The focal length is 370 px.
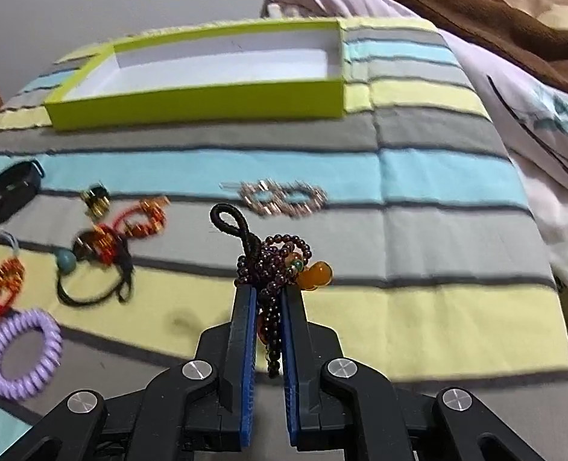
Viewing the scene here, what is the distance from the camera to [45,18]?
97.3cm

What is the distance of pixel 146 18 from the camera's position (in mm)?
1140

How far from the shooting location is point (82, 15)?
3.372ft

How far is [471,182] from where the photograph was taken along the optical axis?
210 mm

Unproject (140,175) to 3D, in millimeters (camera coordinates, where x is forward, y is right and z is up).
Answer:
(248, -102, 38)

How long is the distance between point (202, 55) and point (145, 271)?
29.7cm

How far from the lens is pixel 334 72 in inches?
12.81

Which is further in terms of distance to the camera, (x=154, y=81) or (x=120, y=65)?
(x=120, y=65)

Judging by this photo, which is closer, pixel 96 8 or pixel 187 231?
pixel 187 231

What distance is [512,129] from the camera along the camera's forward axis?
1.227 ft

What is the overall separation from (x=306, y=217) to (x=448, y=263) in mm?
82

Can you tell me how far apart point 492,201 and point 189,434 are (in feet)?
0.673

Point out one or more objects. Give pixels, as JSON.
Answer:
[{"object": "lilac spiral coil hair tie", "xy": [23, 354]}]

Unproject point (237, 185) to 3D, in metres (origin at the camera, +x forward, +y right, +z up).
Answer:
(0.231, -0.029, 0.028)

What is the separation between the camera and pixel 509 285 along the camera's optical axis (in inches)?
6.31

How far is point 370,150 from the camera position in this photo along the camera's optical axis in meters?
0.241

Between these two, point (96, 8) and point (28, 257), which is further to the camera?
point (96, 8)

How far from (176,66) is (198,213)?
24.2 centimetres
